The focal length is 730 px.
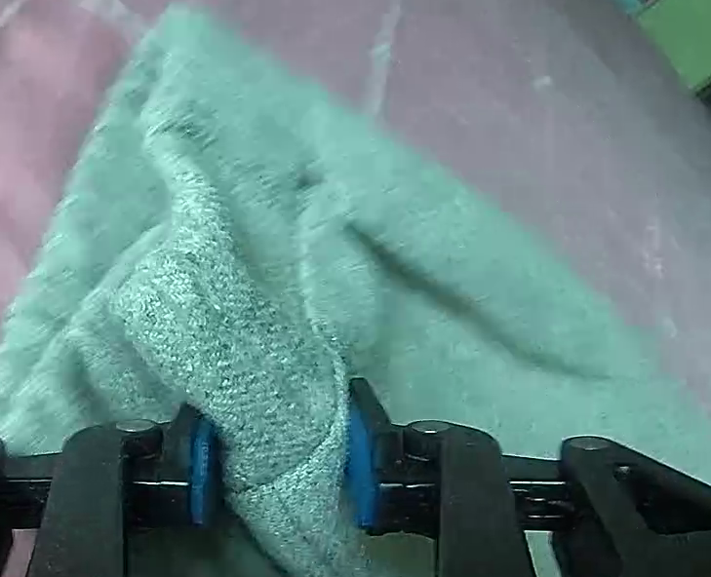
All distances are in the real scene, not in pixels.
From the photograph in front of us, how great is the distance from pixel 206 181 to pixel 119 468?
90mm

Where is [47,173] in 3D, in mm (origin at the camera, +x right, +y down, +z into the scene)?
(-69, -25, 152)

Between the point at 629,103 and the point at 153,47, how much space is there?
60.1 centimetres

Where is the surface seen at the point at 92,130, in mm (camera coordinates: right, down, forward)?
(-64, -38, 168)

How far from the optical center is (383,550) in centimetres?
12.9

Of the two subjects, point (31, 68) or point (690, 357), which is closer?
point (31, 68)

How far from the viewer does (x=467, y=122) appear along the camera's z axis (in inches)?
14.12

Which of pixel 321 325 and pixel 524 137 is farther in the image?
pixel 524 137

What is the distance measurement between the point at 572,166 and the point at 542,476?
1.227 ft

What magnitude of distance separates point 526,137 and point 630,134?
262 mm

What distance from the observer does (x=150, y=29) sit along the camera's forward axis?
0.206m

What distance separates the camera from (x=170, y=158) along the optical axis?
16.6 centimetres

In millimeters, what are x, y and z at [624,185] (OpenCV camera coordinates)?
(197, -71, 505)

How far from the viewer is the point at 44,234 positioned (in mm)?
143

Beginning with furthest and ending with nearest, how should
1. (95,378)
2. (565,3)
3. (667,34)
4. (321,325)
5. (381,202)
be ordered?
1. (667,34)
2. (565,3)
3. (381,202)
4. (321,325)
5. (95,378)

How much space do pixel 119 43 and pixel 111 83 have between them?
0.067 ft

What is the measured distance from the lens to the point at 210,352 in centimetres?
12.9

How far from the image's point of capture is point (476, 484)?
9.0 cm

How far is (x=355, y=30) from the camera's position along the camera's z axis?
12.70 inches

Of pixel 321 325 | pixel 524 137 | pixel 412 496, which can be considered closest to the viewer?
pixel 412 496

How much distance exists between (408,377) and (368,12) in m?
0.228

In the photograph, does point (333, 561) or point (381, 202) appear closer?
point (333, 561)

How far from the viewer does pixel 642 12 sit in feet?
5.920
